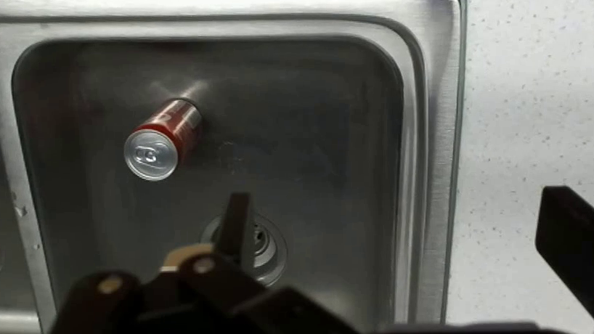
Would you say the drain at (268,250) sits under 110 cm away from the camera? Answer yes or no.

Yes

